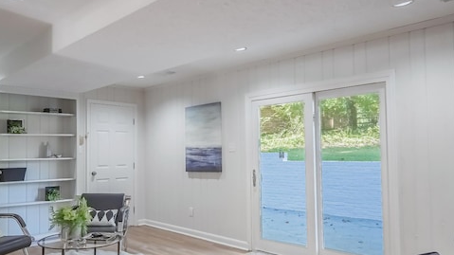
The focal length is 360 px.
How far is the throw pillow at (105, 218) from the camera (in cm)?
459.8
